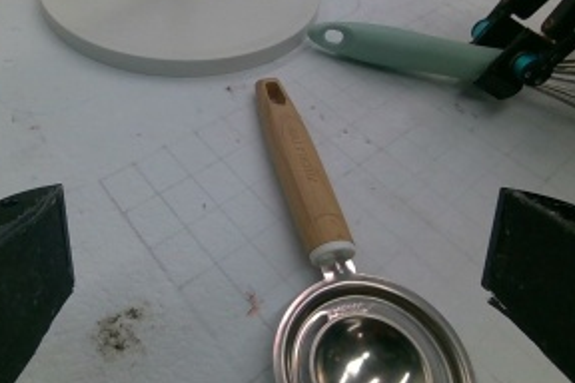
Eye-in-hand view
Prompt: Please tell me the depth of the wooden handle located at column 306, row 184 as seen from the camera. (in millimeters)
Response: Approx. 202 mm.

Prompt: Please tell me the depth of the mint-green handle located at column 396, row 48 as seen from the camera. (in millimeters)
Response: Approx. 275 mm.

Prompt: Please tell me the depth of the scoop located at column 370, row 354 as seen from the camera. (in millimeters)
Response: Approx. 166 mm.

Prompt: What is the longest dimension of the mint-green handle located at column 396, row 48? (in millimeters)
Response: Approx. 115 mm.

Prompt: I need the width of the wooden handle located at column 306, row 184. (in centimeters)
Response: Approx. 2 cm.

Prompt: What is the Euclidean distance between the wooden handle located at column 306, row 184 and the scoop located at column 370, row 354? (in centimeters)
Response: Approx. 8 cm.

